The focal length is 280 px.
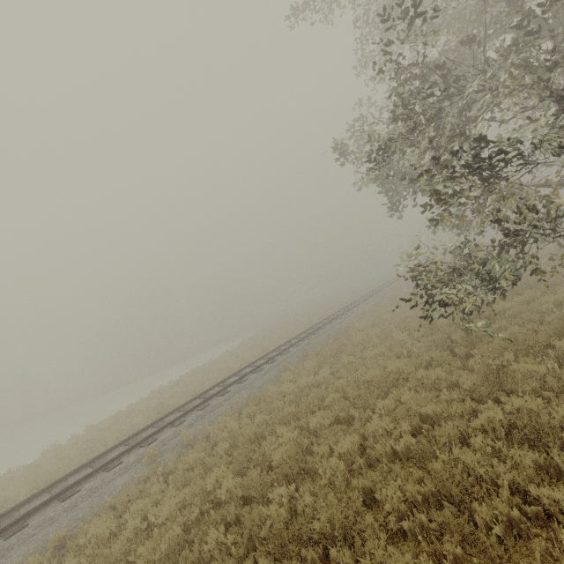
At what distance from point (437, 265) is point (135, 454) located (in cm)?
1152

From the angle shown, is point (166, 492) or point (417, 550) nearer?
point (417, 550)

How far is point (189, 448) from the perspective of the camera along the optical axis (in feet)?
29.7

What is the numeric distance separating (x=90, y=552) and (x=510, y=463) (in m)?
8.10

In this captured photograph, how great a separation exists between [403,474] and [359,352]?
798 centimetres

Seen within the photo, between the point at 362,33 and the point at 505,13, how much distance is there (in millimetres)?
5677

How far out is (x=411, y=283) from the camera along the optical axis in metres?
29.1

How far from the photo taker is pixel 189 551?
17.7ft

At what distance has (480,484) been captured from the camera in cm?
442

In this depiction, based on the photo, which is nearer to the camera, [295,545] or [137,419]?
[295,545]

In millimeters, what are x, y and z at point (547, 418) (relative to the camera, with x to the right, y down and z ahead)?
(4126, 2114, 4379)

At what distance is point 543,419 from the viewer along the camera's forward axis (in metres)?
4.41

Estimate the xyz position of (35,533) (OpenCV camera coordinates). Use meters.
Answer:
(-6.31, 6.44, 7.22)

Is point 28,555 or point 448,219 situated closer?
point 448,219

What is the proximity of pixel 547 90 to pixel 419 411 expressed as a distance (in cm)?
685

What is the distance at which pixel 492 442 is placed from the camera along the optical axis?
460 cm

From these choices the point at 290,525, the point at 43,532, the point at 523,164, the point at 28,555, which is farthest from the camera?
the point at 43,532

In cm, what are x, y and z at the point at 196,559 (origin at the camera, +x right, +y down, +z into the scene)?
(-145, 473, 481)

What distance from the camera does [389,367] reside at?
9.52 metres

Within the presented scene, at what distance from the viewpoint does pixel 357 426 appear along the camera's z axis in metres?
6.71

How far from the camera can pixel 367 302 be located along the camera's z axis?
85.8 feet

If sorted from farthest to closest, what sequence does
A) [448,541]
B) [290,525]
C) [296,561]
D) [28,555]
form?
[28,555] → [290,525] → [296,561] → [448,541]
